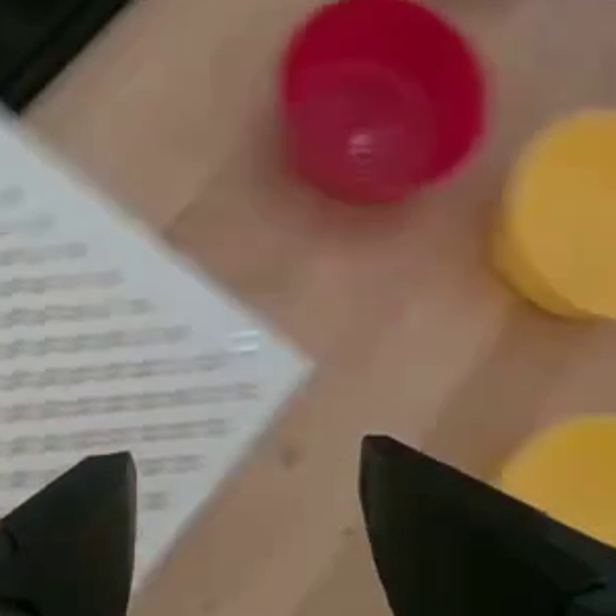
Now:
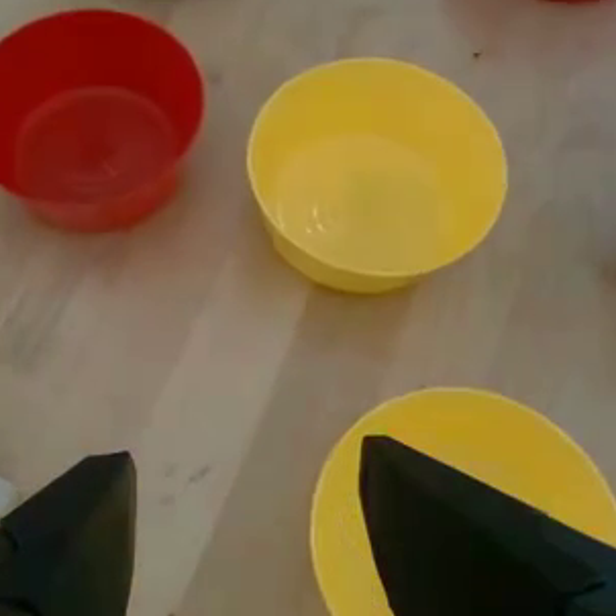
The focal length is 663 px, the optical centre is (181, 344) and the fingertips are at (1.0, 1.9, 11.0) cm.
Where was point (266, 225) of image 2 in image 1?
[501, 241]
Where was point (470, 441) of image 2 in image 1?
out of view
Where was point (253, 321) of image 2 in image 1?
[460, 317]
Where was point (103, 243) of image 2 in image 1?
[347, 214]
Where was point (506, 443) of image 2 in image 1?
out of view
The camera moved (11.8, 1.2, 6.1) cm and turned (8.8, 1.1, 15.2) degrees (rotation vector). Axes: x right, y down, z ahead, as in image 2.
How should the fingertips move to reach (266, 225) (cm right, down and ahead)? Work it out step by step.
Match in image 1: (501, 241)
Lens distortion: small
With the camera's turn undone = (501, 241) rotated by (-8.8, -1.1, -15.2) degrees = (455, 267)
Parallax in x = 455 − 266 = 189 px
Pixels from centre = 455 − 181 = 274 px
Depth = (focal length × move right − pixels from centre × move ahead) ÷ parallax = (663 × 11.8 − 274 × 6.1) ÷ 189 = (7823.4 − 1671.4) ÷ 189 = 6152 ÷ 189 = 32.6 cm
Right of the camera = (x − centre x) × depth ÷ focal length = (266 − 181) × 32.6 ÷ 663 = 4.2 cm
Down from the camera = (y − centre y) × depth ÷ focal length = (225 − 344) × 32.6 ÷ 663 = -5.9 cm
From the fingertips = (right, down, depth) − fingertips = (4.2, -5.9, 32.6) − (1.0, 1.9, 11.0) = (3.2, -7.8, 21.6) cm
Between the fingers? no
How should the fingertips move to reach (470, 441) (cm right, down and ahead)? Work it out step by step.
Match in image 1: out of view, so can't triangulate
Depth ≈ 27.9 cm
Right of the camera = (x − centre x) × depth ÷ focal length = (470 − 181) × 27.9 ÷ 663 = 12.2 cm
Down from the camera = (y − centre y) × depth ÷ focal length = (441 − 344) × 27.9 ÷ 663 = 4.1 cm
From the fingertips = (right, down, depth) − fingertips = (12.2, 4.1, 27.9) − (1.0, 1.9, 11.0) = (11.2, 2.2, 16.9) cm
Between the fingers? no
